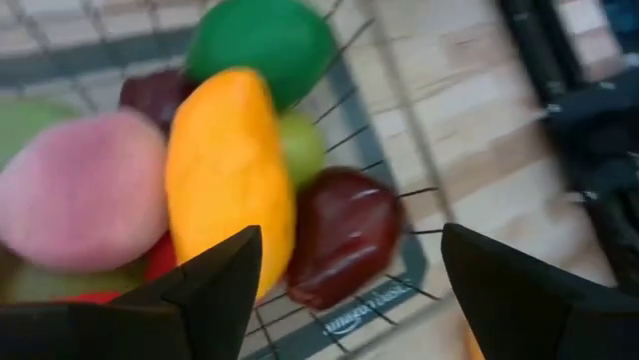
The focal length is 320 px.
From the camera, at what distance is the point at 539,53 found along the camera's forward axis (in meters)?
0.384

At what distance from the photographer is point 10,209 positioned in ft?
0.438

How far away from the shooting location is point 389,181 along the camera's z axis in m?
0.310

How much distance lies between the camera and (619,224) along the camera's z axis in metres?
0.379

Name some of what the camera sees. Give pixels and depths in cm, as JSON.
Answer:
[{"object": "yellow-orange fruit", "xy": [228, 174], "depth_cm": 14.9}]

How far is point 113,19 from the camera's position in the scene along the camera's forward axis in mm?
255

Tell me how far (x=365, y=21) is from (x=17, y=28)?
0.288 metres

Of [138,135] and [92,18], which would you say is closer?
[138,135]

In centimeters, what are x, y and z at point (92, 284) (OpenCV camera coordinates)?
(-12.4, 5.4, 17.2)

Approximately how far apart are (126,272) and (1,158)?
0.282 ft

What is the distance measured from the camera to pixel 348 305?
279 mm

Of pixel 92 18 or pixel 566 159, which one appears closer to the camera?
pixel 92 18

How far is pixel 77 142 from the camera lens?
142 mm

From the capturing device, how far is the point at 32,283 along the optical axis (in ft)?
0.537

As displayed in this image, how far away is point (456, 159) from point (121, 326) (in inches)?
13.52

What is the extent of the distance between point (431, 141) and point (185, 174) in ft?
0.841

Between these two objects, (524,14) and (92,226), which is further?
(524,14)

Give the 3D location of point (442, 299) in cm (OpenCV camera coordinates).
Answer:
(11.5, 11.1, 30.8)
